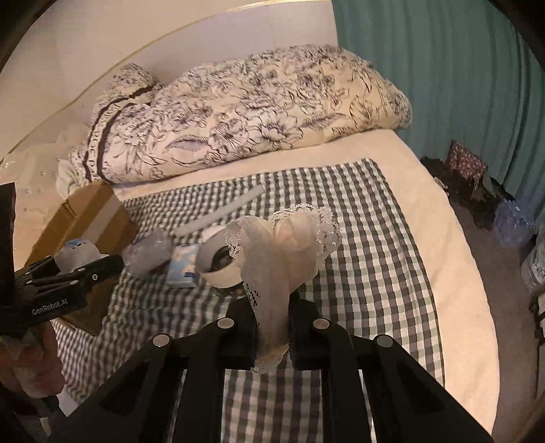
Which one is closer up, the spot at (x=139, y=148) or the spot at (x=111, y=325)?
spot at (x=111, y=325)
Which object lies further away from the lens, the spot at (x=362, y=325) or the spot at (x=238, y=111)?
spot at (x=238, y=111)
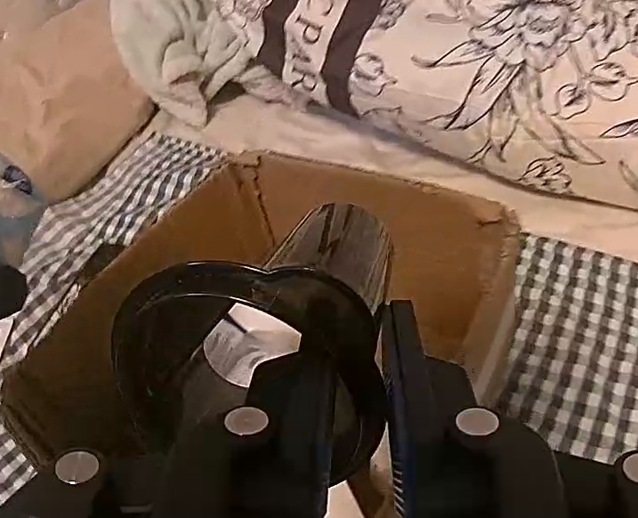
Which one is closer up, the spot at (x=34, y=337) or the spot at (x=174, y=55)?
spot at (x=34, y=337)
Which object lies further away from the lens, the spot at (x=516, y=244) or the spot at (x=630, y=277)?
spot at (x=630, y=277)
